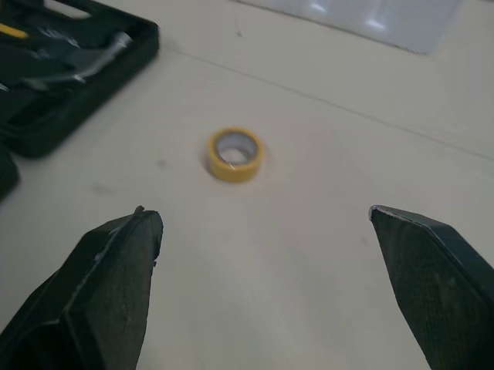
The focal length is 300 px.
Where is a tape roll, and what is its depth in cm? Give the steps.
Position in the image: (235, 150)
Endpoints: (208, 154), (263, 154)
Span in the image = 263 - 208 = 55 px
Physical span ≈ 4.4 cm
Distance = focal length · physical span / span in the image = 300 · 4.4 / 55 = 24.0 cm
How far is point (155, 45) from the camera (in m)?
0.323
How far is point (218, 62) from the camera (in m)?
0.337
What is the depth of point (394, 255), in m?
0.087
